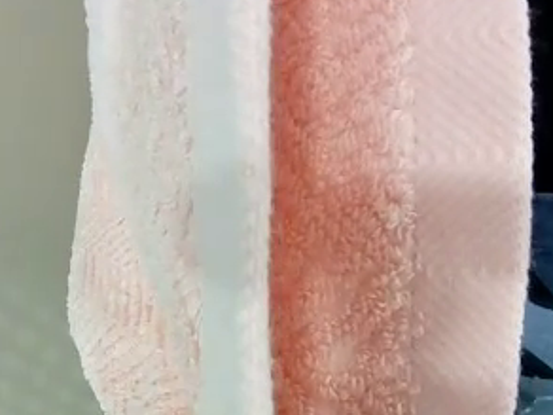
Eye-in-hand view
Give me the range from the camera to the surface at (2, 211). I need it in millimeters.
The surface at (2, 211) sits about 466 mm away.
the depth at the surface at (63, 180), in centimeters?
Somewhere near 47.8 cm.
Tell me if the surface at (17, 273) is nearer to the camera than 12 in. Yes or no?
No.
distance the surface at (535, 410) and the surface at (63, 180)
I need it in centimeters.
About 115.0 cm.
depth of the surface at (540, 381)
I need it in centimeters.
139.3 cm from the camera.
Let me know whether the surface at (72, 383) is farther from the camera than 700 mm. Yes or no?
No.
